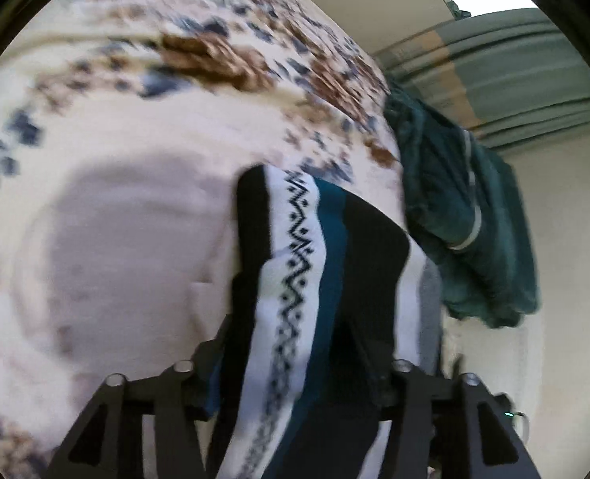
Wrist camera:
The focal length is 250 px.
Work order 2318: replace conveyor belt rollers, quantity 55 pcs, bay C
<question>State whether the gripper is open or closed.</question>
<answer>Open</answer>
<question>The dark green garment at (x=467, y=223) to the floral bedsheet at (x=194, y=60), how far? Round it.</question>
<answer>19 inches</answer>
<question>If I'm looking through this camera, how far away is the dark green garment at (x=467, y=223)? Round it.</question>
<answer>15 inches</answer>
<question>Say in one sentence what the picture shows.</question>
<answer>A black gripper is positioned at a bundle of striped, patterned fabric lying on a floral cloth, with green fabric nearby.</answer>
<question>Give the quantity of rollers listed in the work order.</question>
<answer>55 pcs</answer>
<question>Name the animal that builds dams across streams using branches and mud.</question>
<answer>Beaver</answer>
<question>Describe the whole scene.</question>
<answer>A black gripper reaches toward a bundled piece of striped fabric with a dark zigzag pattern on a white band. The bundle rests on a pale cloth printed with blue and brown flowers. A dark green folded fabric and a grey-green striped cloth lie toward the upper right.</answer>
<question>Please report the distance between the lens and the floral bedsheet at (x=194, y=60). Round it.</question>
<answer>7 inches</answer>
